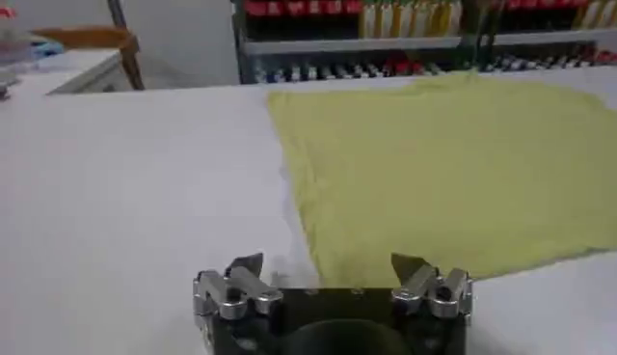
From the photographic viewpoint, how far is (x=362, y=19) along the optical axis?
1.253 metres

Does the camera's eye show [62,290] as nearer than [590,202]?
Yes

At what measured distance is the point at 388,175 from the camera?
0.338m

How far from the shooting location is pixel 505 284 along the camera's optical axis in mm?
225

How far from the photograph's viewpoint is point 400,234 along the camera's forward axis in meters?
0.264

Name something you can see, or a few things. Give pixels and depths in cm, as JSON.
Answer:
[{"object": "shirt", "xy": [443, 164], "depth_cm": 35.7}]

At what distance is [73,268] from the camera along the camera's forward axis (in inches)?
9.47

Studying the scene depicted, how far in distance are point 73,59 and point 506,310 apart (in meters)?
1.018

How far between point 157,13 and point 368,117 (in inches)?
64.84

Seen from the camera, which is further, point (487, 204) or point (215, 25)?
point (215, 25)

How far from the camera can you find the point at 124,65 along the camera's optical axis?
4.125 ft

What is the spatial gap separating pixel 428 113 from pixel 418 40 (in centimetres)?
96.8

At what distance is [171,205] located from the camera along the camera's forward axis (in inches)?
11.92

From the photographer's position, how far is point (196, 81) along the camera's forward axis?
1.843 m

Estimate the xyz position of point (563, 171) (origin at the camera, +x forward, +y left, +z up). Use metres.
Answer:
(0.345, -0.278, 0.011)

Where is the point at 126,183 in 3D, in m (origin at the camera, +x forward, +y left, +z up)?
(0.334, 0.193, -0.002)

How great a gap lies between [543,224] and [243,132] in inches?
13.79

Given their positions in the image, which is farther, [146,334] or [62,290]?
[62,290]
